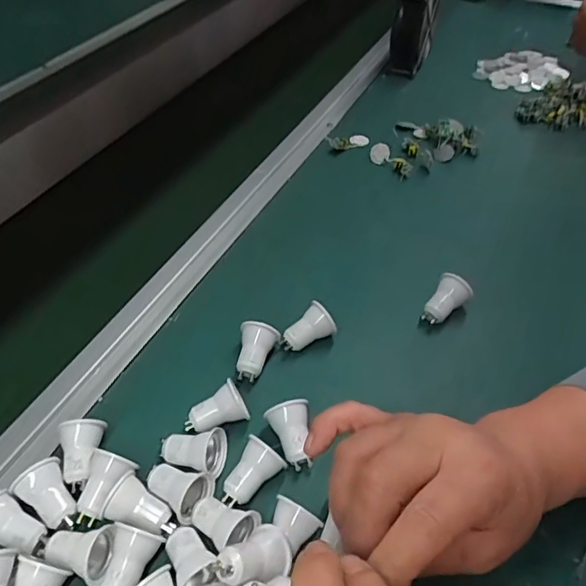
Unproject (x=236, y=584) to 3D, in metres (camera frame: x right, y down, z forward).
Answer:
(-0.032, 0.164, 0.289)

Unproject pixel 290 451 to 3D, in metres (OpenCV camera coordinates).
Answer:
(-0.002, 0.112, 0.360)

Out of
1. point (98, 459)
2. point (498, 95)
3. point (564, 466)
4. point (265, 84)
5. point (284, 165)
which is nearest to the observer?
point (564, 466)

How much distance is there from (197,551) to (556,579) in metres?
0.223

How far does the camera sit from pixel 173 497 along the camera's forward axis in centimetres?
34.0

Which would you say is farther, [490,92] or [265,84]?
[265,84]

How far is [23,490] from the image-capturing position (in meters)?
0.344

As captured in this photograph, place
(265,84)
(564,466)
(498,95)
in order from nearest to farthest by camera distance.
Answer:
(564,466) → (498,95) → (265,84)

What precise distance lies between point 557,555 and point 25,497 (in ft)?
1.150

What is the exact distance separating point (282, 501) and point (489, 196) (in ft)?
1.501

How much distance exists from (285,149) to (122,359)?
0.333 metres

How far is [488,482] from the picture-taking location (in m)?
0.231

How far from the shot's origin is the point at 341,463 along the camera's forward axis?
25.7 centimetres

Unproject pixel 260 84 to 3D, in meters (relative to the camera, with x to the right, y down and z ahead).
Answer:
(-0.061, -0.395, 0.973)

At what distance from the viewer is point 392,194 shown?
63.0 centimetres

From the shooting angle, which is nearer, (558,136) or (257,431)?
(257,431)

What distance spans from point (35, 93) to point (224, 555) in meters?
0.890

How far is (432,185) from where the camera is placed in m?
0.619

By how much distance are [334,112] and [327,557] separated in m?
0.637

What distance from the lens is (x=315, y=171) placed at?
0.645 meters

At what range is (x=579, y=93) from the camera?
2.298ft

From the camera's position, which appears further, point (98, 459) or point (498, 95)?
point (498, 95)

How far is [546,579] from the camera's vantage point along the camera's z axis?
0.318m
